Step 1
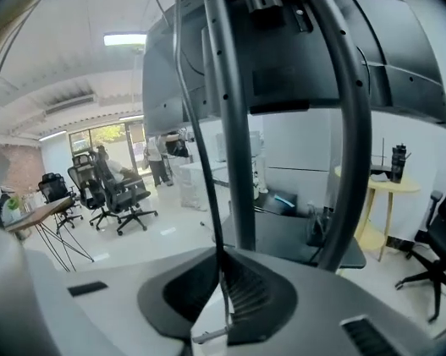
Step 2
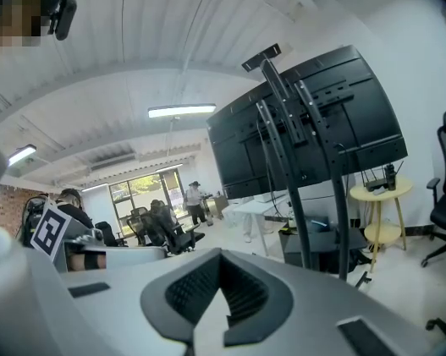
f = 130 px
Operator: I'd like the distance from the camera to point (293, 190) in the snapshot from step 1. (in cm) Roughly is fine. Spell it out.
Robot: one hundred two centimetres
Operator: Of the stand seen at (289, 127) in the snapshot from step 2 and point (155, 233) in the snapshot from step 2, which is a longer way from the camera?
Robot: point (155, 233) in the snapshot from step 2
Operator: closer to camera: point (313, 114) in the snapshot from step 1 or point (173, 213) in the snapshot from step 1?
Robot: point (313, 114) in the snapshot from step 1
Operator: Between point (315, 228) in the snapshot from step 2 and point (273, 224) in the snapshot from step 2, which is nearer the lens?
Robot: point (315, 228) in the snapshot from step 2
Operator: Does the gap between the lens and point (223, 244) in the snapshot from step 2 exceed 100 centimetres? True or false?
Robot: true
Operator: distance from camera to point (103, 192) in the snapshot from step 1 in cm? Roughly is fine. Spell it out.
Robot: one hundred twenty-seven centimetres
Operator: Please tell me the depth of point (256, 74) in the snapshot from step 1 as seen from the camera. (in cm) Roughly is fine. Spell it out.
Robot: twenty-five centimetres
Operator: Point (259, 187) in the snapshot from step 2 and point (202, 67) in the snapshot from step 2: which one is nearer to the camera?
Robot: point (259, 187) in the snapshot from step 2
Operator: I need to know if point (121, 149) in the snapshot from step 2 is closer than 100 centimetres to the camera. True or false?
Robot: false
